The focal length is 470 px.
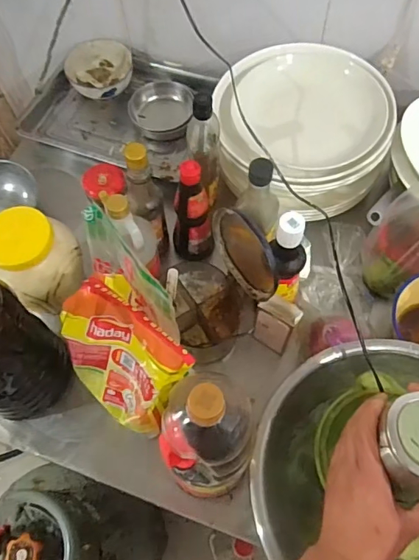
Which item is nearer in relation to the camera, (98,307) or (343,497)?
(343,497)

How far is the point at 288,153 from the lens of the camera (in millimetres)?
712

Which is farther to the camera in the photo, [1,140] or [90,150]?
[1,140]

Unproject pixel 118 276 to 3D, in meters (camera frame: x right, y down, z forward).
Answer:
(-0.115, -0.004, 0.593)

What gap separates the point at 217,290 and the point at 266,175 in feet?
0.795

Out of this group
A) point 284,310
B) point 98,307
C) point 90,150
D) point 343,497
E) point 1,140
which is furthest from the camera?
point 1,140

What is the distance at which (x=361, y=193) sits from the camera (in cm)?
76.4

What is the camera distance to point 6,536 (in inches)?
30.78

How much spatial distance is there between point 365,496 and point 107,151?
0.689 meters

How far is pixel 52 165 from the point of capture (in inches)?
36.40

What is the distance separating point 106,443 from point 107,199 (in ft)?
1.163

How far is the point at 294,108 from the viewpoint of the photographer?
753 mm

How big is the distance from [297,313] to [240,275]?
0.105 metres

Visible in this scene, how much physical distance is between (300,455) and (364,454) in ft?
0.641

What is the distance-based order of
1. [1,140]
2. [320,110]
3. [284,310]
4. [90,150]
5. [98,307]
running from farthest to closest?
1. [1,140]
2. [90,150]
3. [320,110]
4. [284,310]
5. [98,307]

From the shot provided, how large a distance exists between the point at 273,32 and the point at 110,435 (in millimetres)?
710

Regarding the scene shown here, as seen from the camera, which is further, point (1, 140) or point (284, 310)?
point (1, 140)

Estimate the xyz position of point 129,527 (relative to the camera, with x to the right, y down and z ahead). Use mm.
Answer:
(-149, 462, 889)

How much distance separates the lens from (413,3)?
0.676 m

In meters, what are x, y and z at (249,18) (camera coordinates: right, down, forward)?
(0.068, -0.445, 0.788)

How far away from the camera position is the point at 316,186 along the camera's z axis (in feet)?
2.289

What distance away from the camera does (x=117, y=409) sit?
2.120 feet

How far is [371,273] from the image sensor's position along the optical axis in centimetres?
73.7
